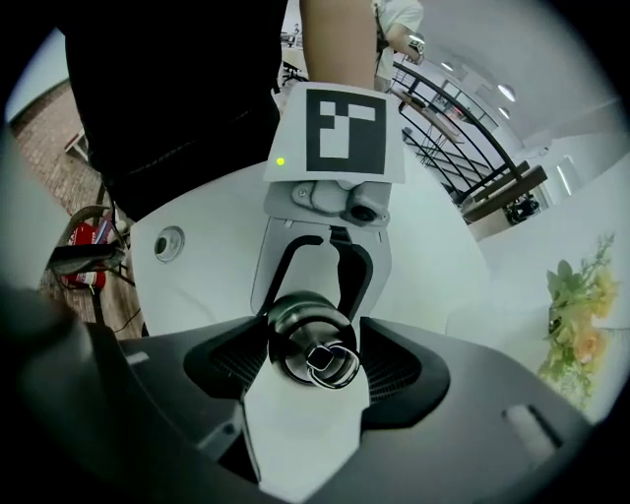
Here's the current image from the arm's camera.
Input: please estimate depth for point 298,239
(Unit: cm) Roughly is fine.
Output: 12
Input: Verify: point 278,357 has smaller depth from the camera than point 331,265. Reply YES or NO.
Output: YES
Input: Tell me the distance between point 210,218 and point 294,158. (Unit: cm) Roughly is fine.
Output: 19
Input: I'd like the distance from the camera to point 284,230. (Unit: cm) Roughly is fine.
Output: 12
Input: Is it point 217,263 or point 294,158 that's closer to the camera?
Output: point 294,158
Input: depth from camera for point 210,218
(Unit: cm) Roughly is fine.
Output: 21
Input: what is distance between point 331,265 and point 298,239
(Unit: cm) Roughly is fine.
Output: 11
